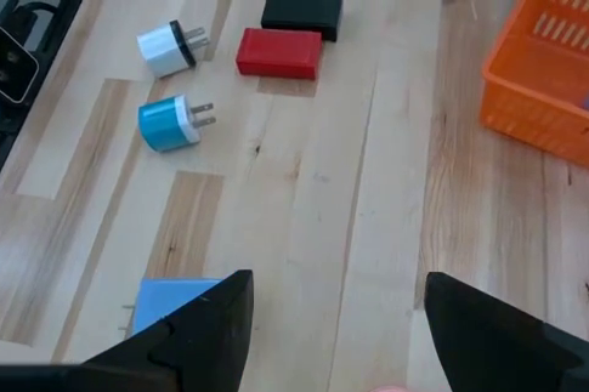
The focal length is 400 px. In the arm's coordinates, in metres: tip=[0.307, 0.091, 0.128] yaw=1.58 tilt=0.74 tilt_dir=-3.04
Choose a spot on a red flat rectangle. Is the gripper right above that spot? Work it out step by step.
Red flat rectangle: at (278, 54)
Going straight down, the gripper lands at: (339, 337)
Error right in the image ≈ -0.040 m
Error up in the image ≈ 0.205 m
Image right, in the arm's axes = (cos(yaw), sin(yaw)) = (cos(1.58), sin(1.58)) = (-0.009, 1.000)
Image up, in the arm's axes = (-sin(yaw), cos(yaw)) = (-1.000, -0.009)
Move = error right · image right + error up · image up = -0.040 · (-0.009, 1.000) + 0.205 · (-1.000, -0.009) = (-0.205, -0.042) m
Target = tip + move = (0.307, 0.091) + (-0.205, -0.042) = (0.102, 0.049) m
Distance to move = √((-0.205)² + (-0.042)²) = 0.209 m
Lined up (within 0.02 m)? 0.209 ≥ 0.02, so no
